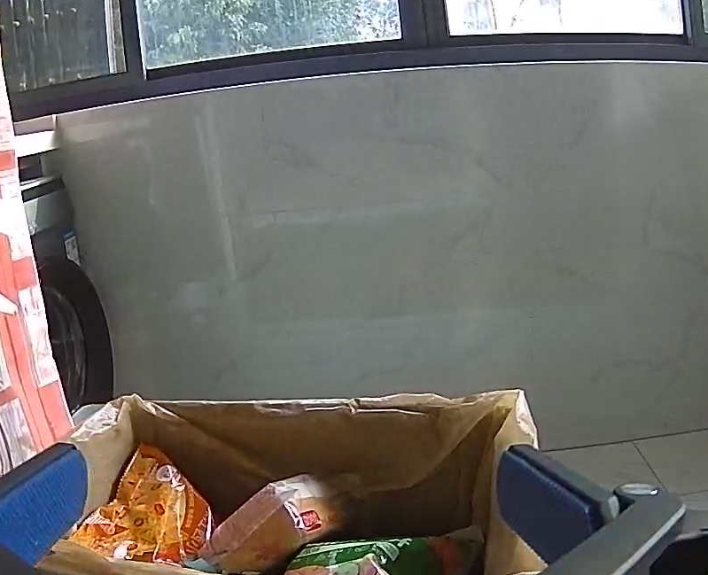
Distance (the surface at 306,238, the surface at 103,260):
0.5 m
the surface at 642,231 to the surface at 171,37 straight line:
1.3 m
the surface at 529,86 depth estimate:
1.4 m
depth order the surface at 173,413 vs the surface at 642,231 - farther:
The surface at 642,231
